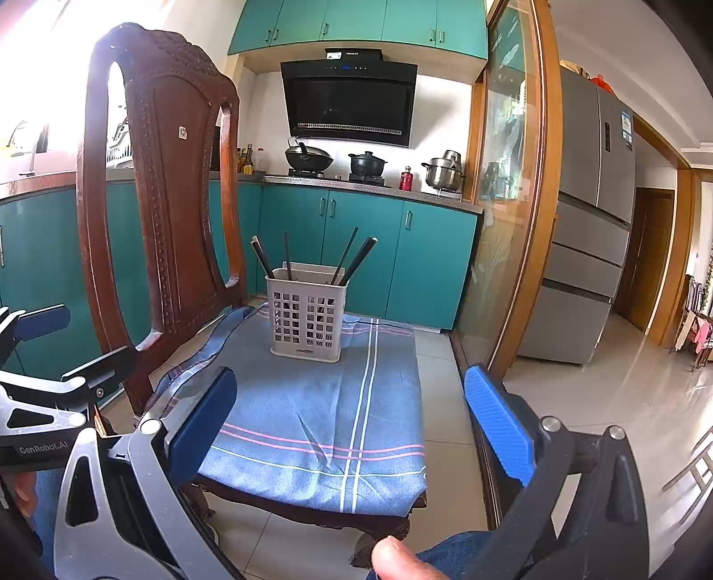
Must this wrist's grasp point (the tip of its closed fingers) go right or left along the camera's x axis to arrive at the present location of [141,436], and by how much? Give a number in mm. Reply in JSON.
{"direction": "left", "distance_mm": 65}

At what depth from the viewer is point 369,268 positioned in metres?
1.56

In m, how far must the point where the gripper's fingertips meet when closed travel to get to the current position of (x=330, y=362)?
0.39

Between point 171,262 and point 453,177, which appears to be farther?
point 453,177

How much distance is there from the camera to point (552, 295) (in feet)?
4.03

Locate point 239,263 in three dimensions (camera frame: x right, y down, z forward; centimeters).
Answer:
(-26.2, -6.0, 59.6)

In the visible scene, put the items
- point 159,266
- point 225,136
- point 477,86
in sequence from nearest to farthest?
point 159,266, point 225,136, point 477,86

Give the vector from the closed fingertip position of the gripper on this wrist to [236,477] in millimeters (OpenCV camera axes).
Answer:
(-138, 184, 115)

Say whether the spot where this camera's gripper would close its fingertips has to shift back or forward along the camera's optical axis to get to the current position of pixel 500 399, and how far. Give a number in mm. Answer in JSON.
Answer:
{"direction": "back", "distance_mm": 45}

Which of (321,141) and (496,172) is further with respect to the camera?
(321,141)

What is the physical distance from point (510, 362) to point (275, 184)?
1.59 meters

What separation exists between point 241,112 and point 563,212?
2.35 metres

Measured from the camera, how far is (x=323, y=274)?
517 millimetres

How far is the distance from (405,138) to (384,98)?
1.090 feet

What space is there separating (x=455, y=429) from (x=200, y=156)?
1.15 m

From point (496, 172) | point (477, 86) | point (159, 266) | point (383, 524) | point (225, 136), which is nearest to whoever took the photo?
point (383, 524)

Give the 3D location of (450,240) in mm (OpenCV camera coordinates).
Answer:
(540, -271, 1432)

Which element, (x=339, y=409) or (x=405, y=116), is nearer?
(x=339, y=409)

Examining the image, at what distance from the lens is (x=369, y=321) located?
2.105 feet

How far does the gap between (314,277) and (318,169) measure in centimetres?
136.6

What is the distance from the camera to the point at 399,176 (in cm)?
182.3

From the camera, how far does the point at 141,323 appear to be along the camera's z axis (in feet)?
2.69

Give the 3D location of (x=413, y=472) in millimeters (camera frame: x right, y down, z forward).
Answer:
(70, 211, 259)

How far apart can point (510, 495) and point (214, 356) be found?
885 mm

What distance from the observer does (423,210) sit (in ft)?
4.62

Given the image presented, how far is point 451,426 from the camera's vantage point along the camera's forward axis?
915 mm

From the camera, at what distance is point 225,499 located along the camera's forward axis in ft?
0.82
